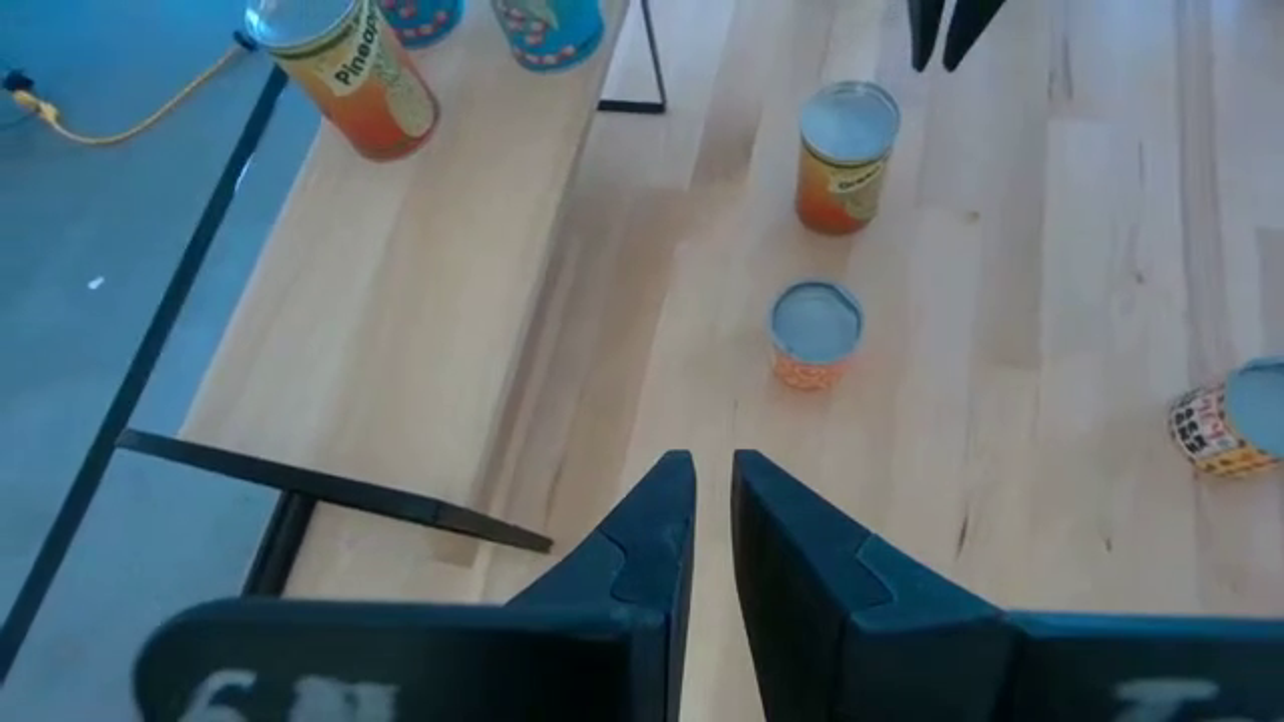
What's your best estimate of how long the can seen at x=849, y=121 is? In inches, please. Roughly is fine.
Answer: 4 in.
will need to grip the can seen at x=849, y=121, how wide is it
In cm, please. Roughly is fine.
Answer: 6 cm.
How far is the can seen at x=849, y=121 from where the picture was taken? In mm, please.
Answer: 443 mm.
